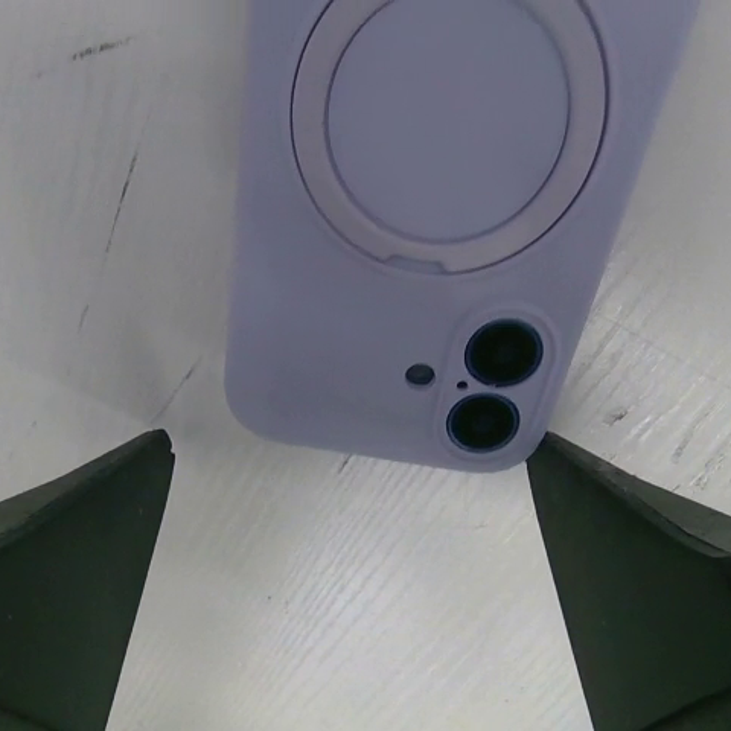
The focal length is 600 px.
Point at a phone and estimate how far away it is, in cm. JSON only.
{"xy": [440, 153], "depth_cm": 10.4}
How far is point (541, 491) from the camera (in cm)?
13.9
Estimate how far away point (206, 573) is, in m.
0.174
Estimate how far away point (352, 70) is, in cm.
10.0
